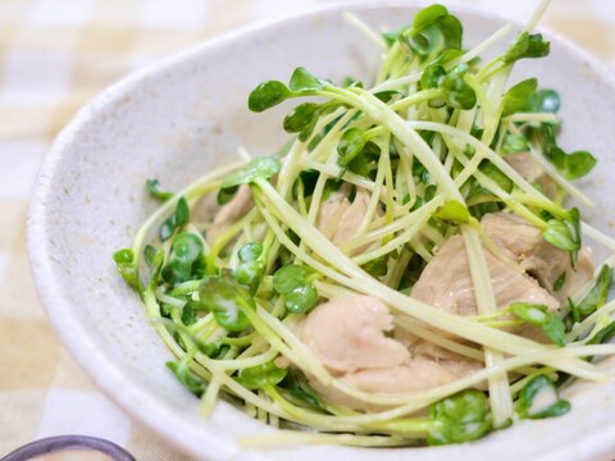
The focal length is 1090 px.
how wide the sprout green leaf at (460, 418) is? [m] Leave out the unit.
=> 0.010
How wide does the cooked chicken piece at (373, 352) measure? [m] Leave out the unit.
=> 0.022
Give me the range from the camera to the sprout green leaf at (460, 418). [m] Leave out the unit.
=> 0.217
Find the bigger object: the cooked chicken piece at (373, 352) or the sprout green leaf at (460, 418).
=> cooked chicken piece
